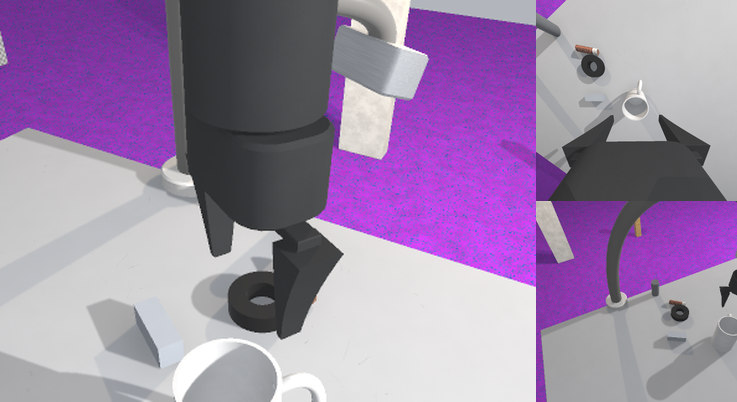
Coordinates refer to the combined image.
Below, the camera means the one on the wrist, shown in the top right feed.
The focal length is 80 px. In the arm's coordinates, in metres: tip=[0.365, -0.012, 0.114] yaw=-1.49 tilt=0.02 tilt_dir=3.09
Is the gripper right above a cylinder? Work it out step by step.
Cylinder: at (547, 25)
Where the gripper would land: (636, 93)
Error right in the image: about -0.232 m
Error up in the image: about 0.189 m
Image right, in the arm's axes = (cos(yaw), sin(yaw)) = (cos(-1.49), sin(-1.49)) = (0.081, -0.997)
Image up, in the arm's axes = (-sin(yaw), cos(yaw)) = (0.997, 0.081)
Move = error right * image right + error up * image up = -0.232 * (0.081, -0.997) + 0.189 * (0.997, 0.081) = (0.170, 0.247) m
New position = tip + move = (0.365, -0.012) + (0.170, 0.247) = (0.535, 0.235) m
Distance to move = sqrt(0.170^2 + 0.247^2) = 0.300 m
Lined up (within 0.02 m)? 0.300 >= 0.02, so no
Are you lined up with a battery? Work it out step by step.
Battery: at (587, 50)
Where the gripper would land: (636, 93)
Error right in the image: about -0.150 m
Error up in the image: about 0.140 m
Image right, in the arm's axes = (cos(yaw), sin(yaw)) = (cos(-1.49), sin(-1.49)) = (0.081, -0.997)
Image up, in the arm's axes = (-sin(yaw), cos(yaw)) = (0.997, 0.081)
Move = error right * image right + error up * image up = -0.150 * (0.081, -0.997) + 0.140 * (0.997, 0.081) = (0.127, 0.161) m
New position = tip + move = (0.365, -0.012) + (0.127, 0.161) = (0.492, 0.149) m
Distance to move = sqrt(0.127^2 + 0.161^2) = 0.205 m
Lined up (within 0.02 m)? 0.205 >= 0.02, so no
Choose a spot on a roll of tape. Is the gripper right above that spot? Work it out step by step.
Roll of tape: at (587, 64)
Where the gripper would land: (636, 93)
Error right in the image: about -0.157 m
Error up in the image: about 0.101 m
Image right, in the arm's axes = (cos(yaw), sin(yaw)) = (cos(-1.49), sin(-1.49)) = (0.081, -0.997)
Image up, in the arm's axes = (-sin(yaw), cos(yaw)) = (0.997, 0.081)
Move = error right * image right + error up * image up = -0.157 * (0.081, -0.997) + 0.101 * (0.997, 0.081) = (0.088, 0.165) m
New position = tip + move = (0.365, -0.012) + (0.088, 0.165) = (0.453, 0.153) m
Distance to move = sqrt(0.088^2 + 0.165^2) = 0.187 m
Lined up (within 0.02 m)? 0.187 >= 0.02, so no
